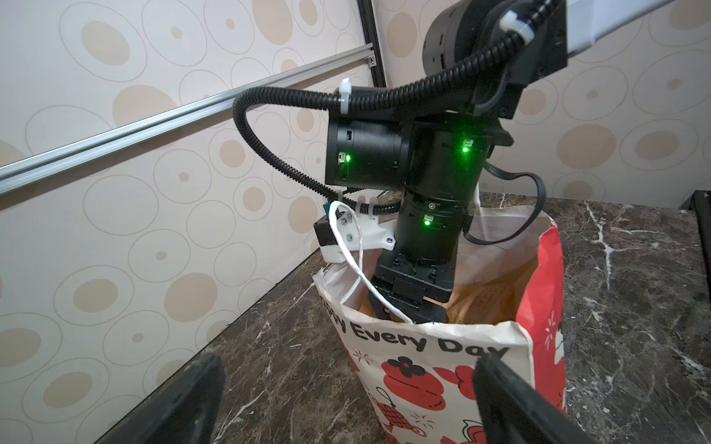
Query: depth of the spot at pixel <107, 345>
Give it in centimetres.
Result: about 47.1 centimetres
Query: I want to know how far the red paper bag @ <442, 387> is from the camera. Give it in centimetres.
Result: about 20.1 centimetres
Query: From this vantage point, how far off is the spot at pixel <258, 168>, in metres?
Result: about 0.636 metres
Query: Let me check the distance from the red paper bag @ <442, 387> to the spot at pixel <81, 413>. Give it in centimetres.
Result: about 65.8 centimetres
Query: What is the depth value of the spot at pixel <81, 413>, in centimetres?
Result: about 45.4 centimetres
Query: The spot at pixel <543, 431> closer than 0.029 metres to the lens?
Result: nope
